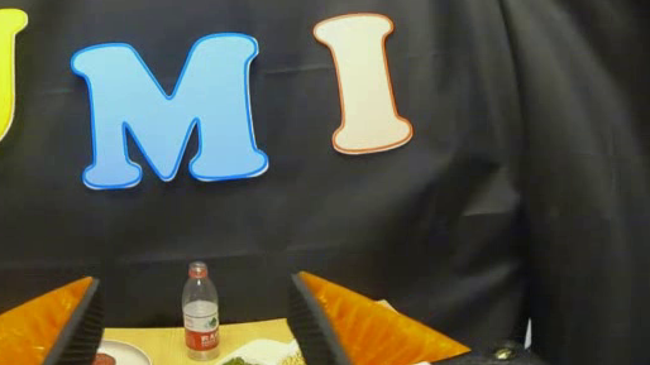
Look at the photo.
Can you estimate how far pixel (441, 240) is from pixel (368, 186)? Measure in centimetres.
23.1
Range to pixel (368, 186)? Measure in centimetres.
83.1
Pixel (441, 240) — depth? Measure in centimetres.
88.1
How far does pixel (247, 20) lie from the point of view of this shot? Measure in centimetres.
71.3
